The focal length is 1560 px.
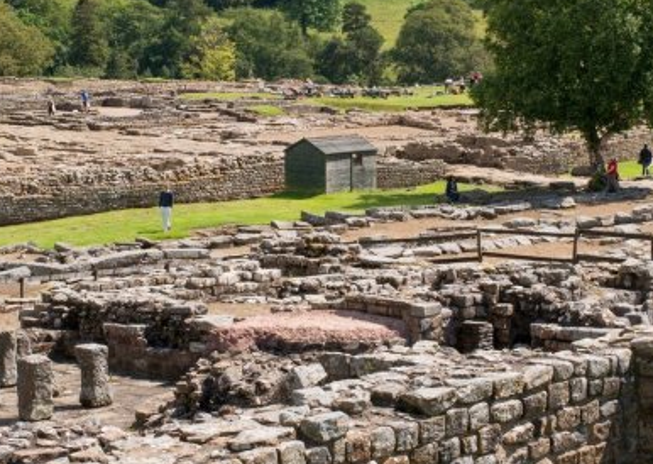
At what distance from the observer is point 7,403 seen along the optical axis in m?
19.2

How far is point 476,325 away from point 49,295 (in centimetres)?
692

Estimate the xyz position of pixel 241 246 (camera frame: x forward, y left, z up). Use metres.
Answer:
(34.22, 1.87, -0.31)

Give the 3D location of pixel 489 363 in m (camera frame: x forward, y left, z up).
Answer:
(13.14, -1.37, -1.10)

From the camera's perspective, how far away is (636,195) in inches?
1849

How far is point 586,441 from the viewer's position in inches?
515

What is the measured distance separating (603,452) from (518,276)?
7.92 metres

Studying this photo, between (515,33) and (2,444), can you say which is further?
(515,33)

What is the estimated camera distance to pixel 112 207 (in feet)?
154

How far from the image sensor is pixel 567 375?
12859mm

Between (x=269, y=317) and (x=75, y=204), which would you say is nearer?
(x=269, y=317)

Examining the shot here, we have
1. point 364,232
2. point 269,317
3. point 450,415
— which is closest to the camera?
point 450,415

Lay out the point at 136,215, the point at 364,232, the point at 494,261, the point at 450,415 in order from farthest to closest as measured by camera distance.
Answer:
the point at 136,215 > the point at 364,232 > the point at 494,261 > the point at 450,415

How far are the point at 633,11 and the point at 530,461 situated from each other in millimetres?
36260

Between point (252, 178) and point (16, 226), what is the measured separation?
32.1ft

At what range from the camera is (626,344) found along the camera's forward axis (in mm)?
13807

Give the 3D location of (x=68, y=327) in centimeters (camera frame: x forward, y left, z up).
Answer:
(2230, 368, -136)

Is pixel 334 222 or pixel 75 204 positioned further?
pixel 75 204

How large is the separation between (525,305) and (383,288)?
8.41ft

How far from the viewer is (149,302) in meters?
21.4

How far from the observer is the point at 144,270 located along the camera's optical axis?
29.0 m

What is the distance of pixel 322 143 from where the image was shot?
50.1m

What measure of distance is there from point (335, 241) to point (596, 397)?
16.9m
